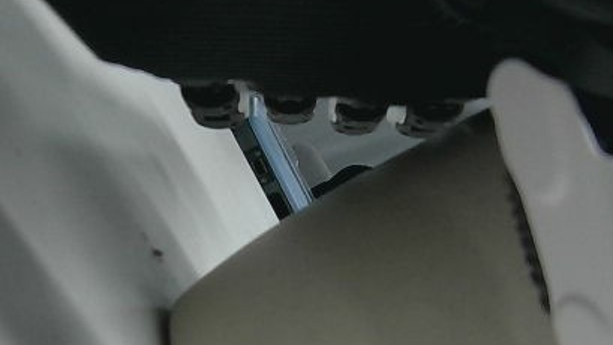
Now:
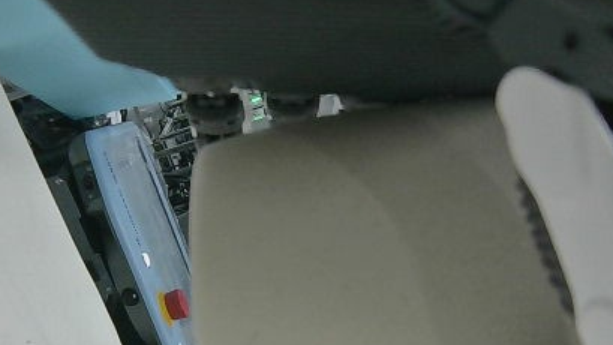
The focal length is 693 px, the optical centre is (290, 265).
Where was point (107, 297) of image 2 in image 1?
hidden
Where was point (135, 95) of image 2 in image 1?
hidden
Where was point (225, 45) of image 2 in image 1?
on the gripper
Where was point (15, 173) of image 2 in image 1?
[246, 173]
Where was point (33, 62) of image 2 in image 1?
hidden
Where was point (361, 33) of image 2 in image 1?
on the gripper
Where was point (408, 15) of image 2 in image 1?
on the gripper
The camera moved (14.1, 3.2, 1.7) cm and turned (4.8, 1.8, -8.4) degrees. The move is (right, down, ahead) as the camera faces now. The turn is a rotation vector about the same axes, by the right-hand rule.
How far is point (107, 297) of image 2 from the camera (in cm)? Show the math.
Same point in image 1: hidden, so can't triangulate
Depth by eye ≈ 64.2 cm
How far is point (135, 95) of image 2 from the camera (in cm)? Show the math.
Same point in image 1: hidden, so can't triangulate
Depth by eye ≈ 64.1 cm
